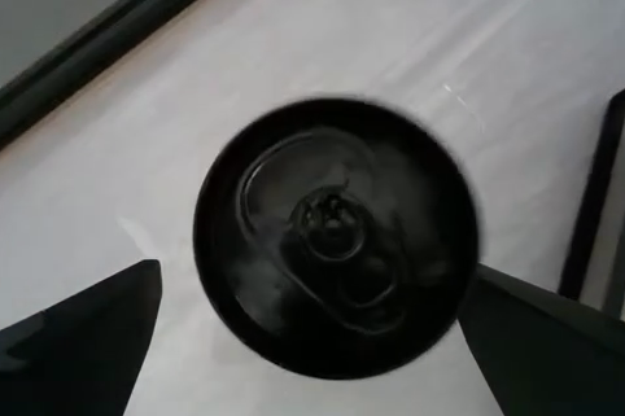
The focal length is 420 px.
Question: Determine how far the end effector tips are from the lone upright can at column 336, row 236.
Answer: 3.2 centimetres.

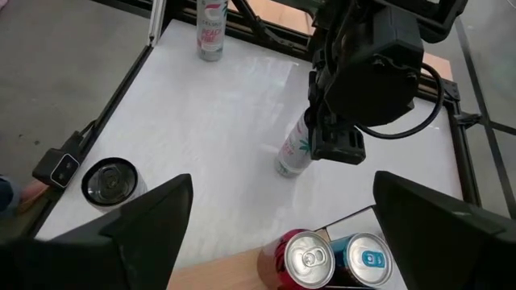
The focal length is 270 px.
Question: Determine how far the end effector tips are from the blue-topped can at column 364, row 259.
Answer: 21.1 centimetres.

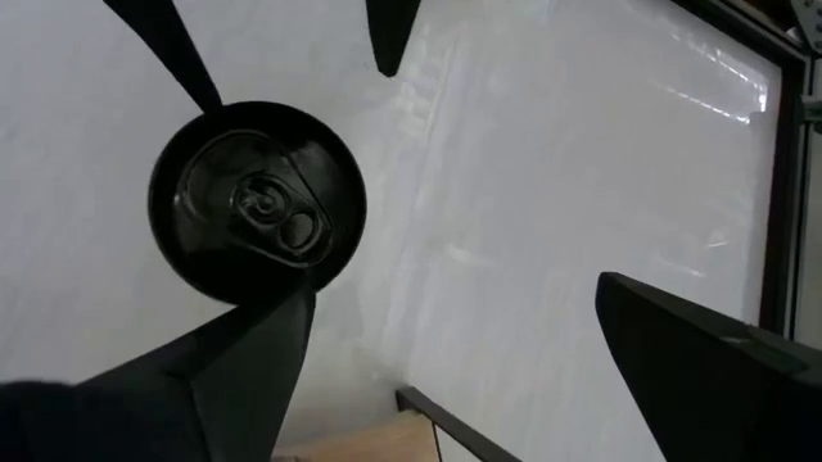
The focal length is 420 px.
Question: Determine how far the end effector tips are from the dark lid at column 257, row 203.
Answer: 5.5 centimetres.

